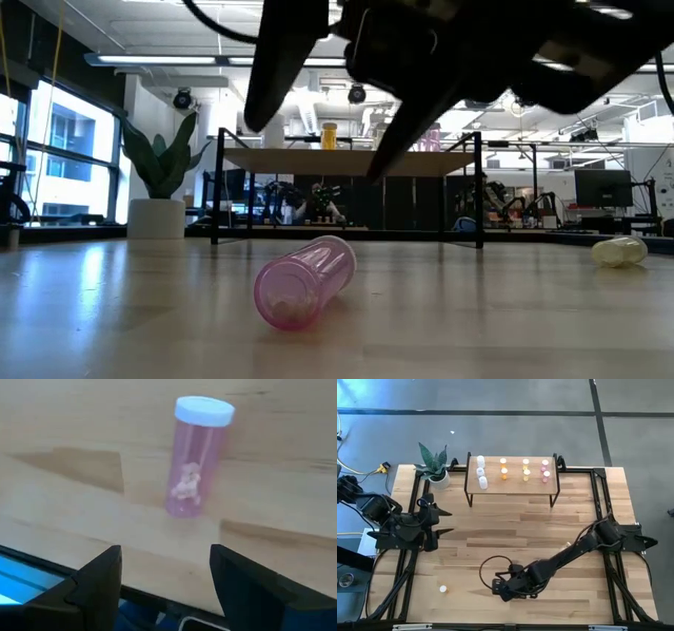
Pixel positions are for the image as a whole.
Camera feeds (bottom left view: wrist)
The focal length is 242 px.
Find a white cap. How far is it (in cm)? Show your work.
Position in the image: (203, 410)
Opposite edges: (175, 407), (233, 415)
Size in the image = sqrt((233 - 175)^2 + (415 - 407)^2) = 59 px
Actual size ≈ 2.7 cm
Depth = focal length * actual size / size in the image = 242 * 2.7 / 59 = 11.1 cm
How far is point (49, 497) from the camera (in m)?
0.209
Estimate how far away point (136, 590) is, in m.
0.223
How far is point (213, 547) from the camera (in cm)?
10.5
